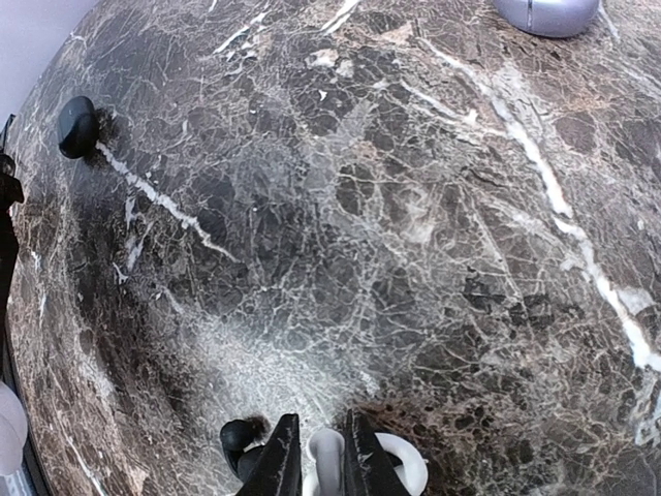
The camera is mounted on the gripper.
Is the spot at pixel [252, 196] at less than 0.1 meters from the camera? No.
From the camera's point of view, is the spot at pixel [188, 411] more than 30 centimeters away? No.
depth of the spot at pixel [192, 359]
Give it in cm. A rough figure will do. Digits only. 14
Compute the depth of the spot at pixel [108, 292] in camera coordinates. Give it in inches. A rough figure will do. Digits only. 7
